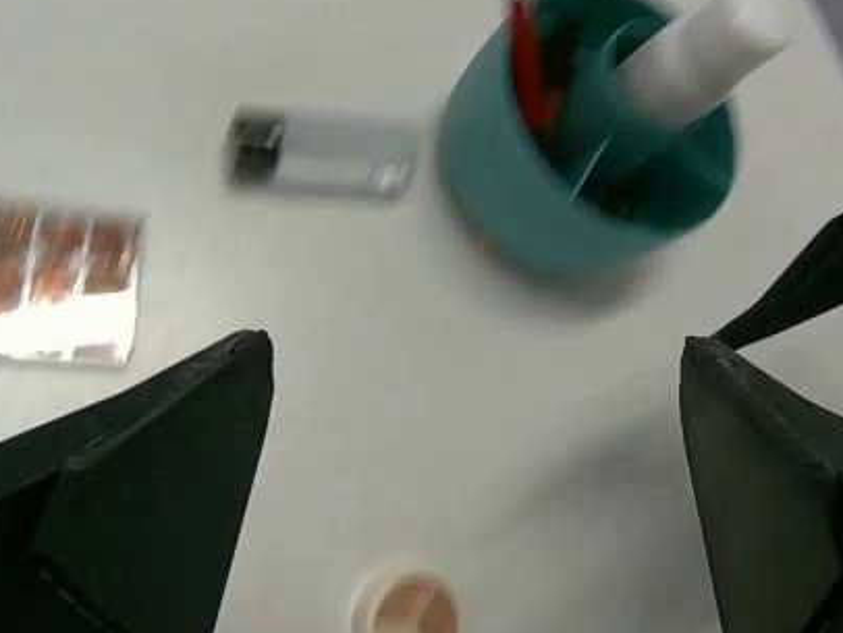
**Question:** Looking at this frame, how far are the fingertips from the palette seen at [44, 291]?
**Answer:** Close to 27.8 cm.

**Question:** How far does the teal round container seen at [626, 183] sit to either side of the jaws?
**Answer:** Close to 7.2 cm right.

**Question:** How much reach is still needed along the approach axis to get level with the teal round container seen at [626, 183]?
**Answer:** Around 23.5 cm forward.

